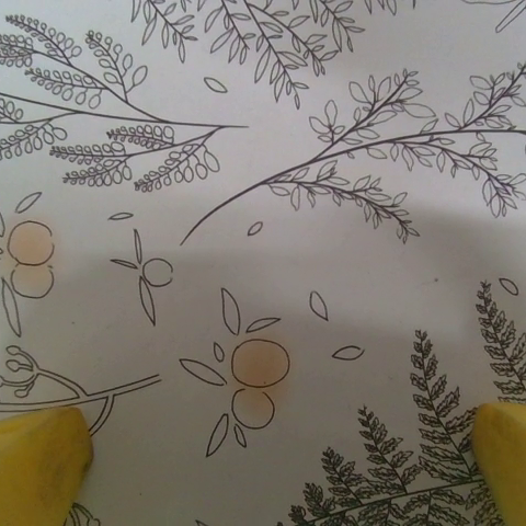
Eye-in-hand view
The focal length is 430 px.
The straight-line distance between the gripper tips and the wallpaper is 0.041 meters.
